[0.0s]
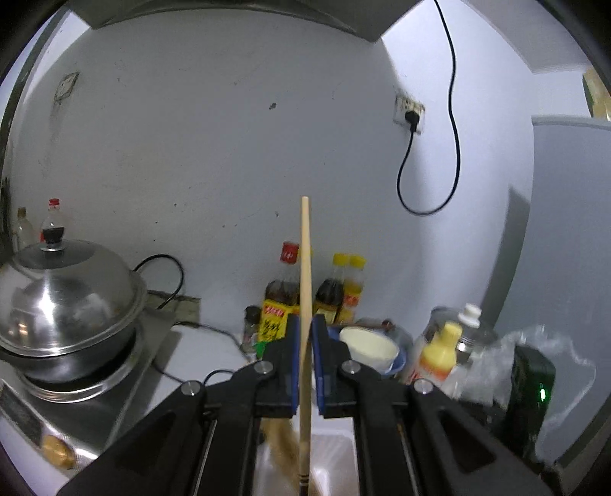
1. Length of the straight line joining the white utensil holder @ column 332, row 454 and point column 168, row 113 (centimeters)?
about 68.1 centimeters
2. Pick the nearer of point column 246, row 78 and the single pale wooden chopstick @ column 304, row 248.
the single pale wooden chopstick @ column 304, row 248
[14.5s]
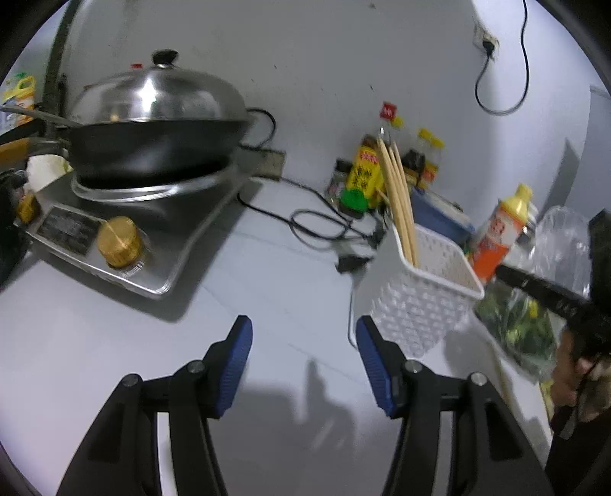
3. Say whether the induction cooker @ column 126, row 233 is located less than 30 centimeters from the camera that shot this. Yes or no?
yes
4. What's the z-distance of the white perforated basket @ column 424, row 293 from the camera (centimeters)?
about 17.5 centimeters
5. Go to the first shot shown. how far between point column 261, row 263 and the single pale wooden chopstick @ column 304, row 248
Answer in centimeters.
about 37.2 centimeters
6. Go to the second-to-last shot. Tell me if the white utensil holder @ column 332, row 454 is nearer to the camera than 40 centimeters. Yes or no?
yes
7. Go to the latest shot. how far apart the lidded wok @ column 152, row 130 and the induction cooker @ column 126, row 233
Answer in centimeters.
about 10.3 centimeters
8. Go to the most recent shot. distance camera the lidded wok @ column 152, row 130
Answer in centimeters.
about 16.2 centimeters
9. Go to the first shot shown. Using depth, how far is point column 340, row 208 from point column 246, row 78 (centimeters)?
about 37.8 centimeters
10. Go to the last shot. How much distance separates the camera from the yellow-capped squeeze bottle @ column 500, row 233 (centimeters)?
about 25.6 centimeters
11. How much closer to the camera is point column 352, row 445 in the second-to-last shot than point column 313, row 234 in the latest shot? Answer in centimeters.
19.5 centimeters
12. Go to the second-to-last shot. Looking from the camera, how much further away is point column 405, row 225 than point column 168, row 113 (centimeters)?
about 17.6 centimeters
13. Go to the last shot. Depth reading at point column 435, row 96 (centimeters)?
about 40.8 centimeters
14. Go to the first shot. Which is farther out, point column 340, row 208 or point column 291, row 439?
point column 340, row 208
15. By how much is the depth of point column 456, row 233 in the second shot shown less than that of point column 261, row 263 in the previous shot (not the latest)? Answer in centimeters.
16.8 centimeters
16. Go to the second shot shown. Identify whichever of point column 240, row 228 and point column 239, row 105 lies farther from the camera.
point column 240, row 228
